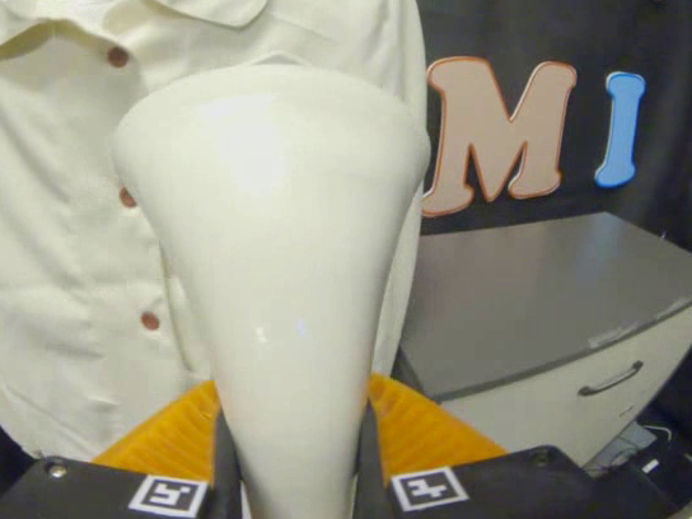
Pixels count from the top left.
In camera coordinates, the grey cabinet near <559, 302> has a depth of 0.427 m.
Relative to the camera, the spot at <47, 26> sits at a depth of 0.172 m.
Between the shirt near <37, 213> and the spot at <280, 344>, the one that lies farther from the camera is the shirt near <37, 213>.
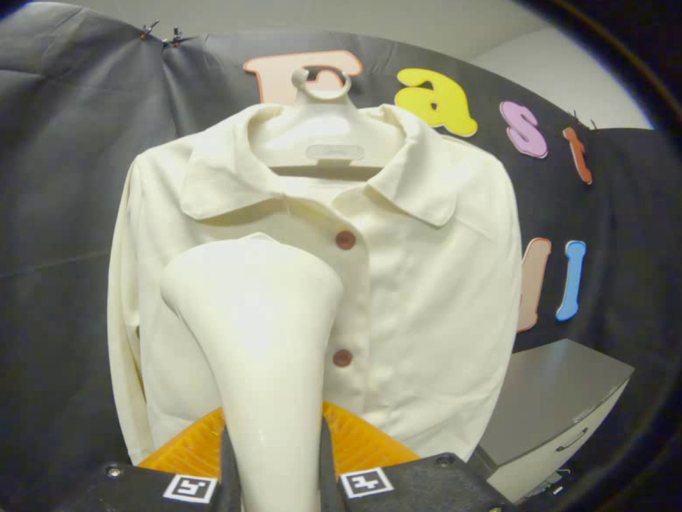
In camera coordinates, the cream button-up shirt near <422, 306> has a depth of 0.222 m.
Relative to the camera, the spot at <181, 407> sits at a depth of 0.182 m.
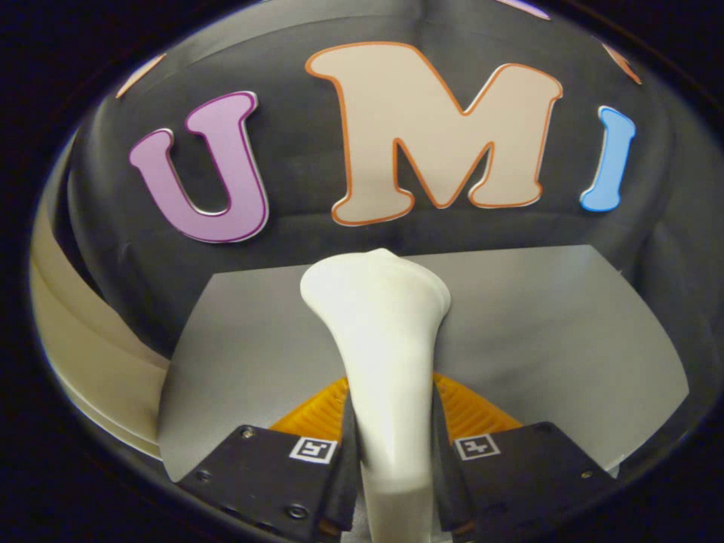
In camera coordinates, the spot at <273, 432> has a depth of 0.068 m.
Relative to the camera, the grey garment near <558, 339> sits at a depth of 0.151 m.
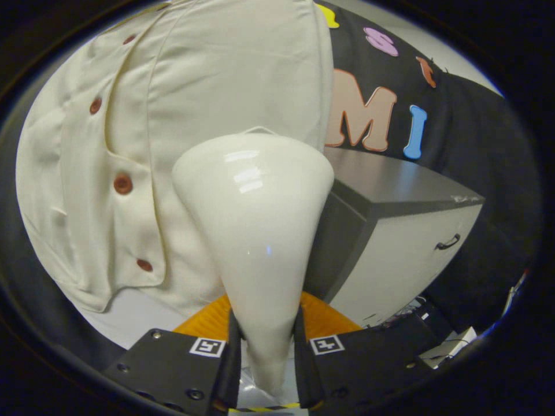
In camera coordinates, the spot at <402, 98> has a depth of 0.495 m.
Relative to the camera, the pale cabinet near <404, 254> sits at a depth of 0.195 m.
